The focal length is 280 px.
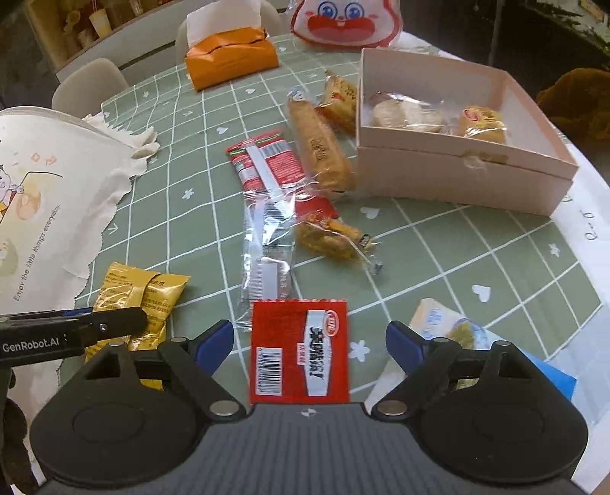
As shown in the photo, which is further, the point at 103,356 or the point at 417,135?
the point at 417,135

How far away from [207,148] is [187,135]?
0.203ft

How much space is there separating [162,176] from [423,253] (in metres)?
0.286

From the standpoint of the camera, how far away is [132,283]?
0.189 meters

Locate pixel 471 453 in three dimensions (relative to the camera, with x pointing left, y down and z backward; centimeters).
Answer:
(-3.1, 3.7, -3.7)

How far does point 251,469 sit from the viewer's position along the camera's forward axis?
0.039 meters

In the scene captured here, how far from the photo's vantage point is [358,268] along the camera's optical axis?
0.202m

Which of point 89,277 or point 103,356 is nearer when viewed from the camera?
point 103,356

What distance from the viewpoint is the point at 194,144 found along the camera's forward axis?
12.39 inches

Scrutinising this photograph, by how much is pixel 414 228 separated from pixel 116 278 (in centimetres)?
24.3

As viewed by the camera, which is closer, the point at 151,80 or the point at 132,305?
the point at 132,305

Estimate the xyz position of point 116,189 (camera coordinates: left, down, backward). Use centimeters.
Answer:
(23.6, -8.4, -28.7)

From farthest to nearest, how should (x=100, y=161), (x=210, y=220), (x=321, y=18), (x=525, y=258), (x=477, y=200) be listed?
(x=321, y=18), (x=100, y=161), (x=210, y=220), (x=477, y=200), (x=525, y=258)

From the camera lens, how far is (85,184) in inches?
10.16

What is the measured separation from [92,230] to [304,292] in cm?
25.9

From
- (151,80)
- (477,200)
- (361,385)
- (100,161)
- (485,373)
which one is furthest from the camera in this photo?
(151,80)

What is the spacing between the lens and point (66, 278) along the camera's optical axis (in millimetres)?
225

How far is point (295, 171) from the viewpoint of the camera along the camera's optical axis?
25.0 centimetres

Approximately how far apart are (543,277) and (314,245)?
7.59 inches

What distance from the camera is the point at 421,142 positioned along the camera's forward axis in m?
0.180

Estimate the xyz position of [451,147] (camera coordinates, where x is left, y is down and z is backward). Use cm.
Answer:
(-10.4, -7.9, -17.6)

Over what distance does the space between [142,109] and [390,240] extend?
51.5 cm

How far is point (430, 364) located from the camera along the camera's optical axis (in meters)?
0.075
